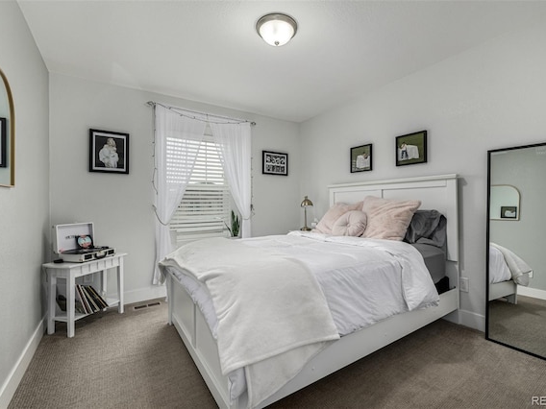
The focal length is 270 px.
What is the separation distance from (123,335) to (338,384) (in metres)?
1.87

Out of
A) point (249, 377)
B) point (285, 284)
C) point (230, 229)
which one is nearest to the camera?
point (249, 377)

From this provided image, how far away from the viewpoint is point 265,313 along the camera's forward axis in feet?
4.31

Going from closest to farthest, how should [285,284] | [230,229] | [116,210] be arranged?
[285,284] < [116,210] < [230,229]

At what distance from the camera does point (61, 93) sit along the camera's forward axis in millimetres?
2969

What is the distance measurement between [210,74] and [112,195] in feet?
5.76

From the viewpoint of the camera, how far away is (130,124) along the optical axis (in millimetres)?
3311

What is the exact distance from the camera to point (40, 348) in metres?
2.25

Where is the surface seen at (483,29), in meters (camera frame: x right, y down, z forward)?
(1.71, -1.43, 2.13)

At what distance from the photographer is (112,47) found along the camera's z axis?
2.49 metres

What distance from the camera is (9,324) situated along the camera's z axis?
1708mm

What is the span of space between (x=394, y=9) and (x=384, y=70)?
0.95 meters

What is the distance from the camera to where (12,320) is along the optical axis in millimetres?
1759

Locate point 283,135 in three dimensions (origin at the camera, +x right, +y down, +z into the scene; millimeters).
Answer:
(174, -1121, 4442)

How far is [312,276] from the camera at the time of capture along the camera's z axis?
1521mm

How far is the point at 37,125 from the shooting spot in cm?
242

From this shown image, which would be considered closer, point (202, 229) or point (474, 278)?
point (474, 278)

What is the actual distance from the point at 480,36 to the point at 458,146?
3.01 feet

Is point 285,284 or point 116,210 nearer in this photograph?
point 285,284

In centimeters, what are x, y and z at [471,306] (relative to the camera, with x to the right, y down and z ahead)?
(183, 94, 242)

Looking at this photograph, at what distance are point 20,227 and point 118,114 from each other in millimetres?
1758

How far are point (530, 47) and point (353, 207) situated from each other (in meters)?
2.01

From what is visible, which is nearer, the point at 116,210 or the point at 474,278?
the point at 474,278
